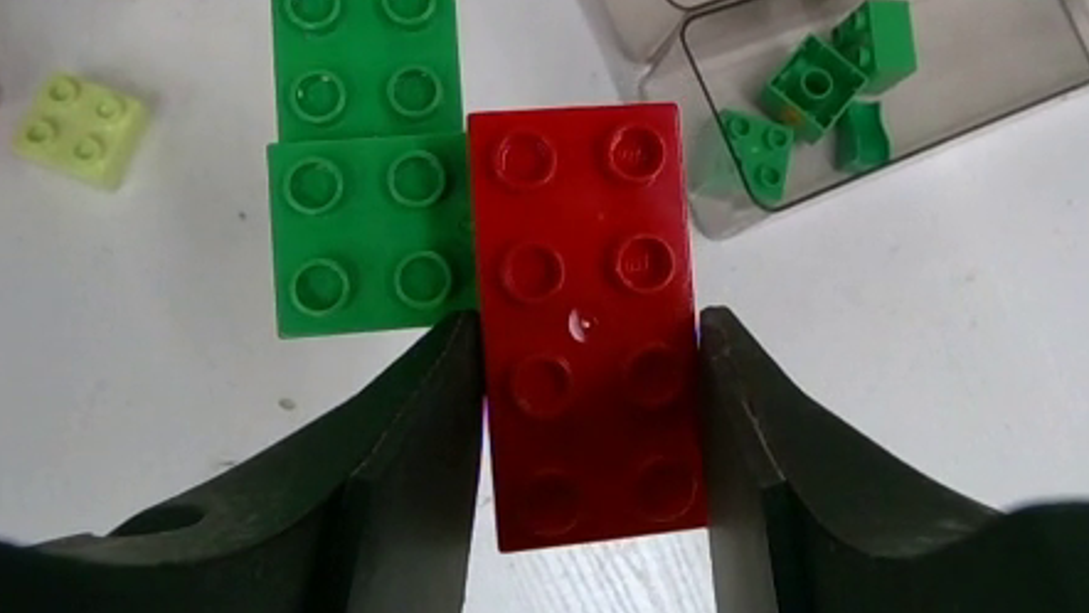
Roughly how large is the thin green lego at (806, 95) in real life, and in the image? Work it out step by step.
Actual size ≈ 3.7 cm
Opposite edges: (784, 123), (841, 55)
Size in the image = √((841 − 784)² + (123 − 55)²) = 89 px
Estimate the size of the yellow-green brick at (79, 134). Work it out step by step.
Actual size ≈ 3.3 cm
Opposite edges: (64, 174), (99, 85)
Size in the image = √((99 − 64)² + (174 − 85)²) = 96 px
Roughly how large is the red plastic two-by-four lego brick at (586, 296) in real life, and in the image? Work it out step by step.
Actual size ≈ 6.2 cm
Opposite edges: (573, 109), (604, 537)
Size in the image = √((604 − 573)² + (537 − 109)²) = 429 px
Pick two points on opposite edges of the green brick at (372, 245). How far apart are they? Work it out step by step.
Actual size ≈ 3.0 cm
Opposite edges: (366, 141), (378, 327)
Size in the image = √((378 − 366)² + (327 − 141)²) = 186 px
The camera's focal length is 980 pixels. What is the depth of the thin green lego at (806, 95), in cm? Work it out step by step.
Depth = focal length × actual size / size in the image = 980 × 3.7 / 89 = 40.7 cm
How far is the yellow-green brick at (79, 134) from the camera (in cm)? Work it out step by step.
Depth = focal length × actual size / size in the image = 980 × 3.3 / 96 = 33.7 cm
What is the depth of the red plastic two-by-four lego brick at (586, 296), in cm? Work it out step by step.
Depth = focal length × actual size / size in the image = 980 × 6.2 / 429 = 14.2 cm
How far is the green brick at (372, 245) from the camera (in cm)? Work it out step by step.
Depth = focal length × actual size / size in the image = 980 × 3.0 / 186 = 15.8 cm
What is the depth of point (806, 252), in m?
0.407
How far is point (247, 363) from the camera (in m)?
0.343
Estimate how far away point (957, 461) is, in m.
0.402
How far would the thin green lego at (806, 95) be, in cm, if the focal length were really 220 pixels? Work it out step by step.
Depth = focal length × actual size / size in the image = 220 × 3.7 / 89 = 9.1 cm
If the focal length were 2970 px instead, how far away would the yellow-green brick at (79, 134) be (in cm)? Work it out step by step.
Depth = focal length × actual size / size in the image = 2970 × 3.3 / 96 = 102.1 cm
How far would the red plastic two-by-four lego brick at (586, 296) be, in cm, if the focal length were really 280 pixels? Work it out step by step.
Depth = focal length × actual size / size in the image = 280 × 6.2 / 429 = 4.0 cm
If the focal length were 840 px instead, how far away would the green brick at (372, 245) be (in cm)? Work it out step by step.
Depth = focal length × actual size / size in the image = 840 × 3.0 / 186 = 13.5 cm
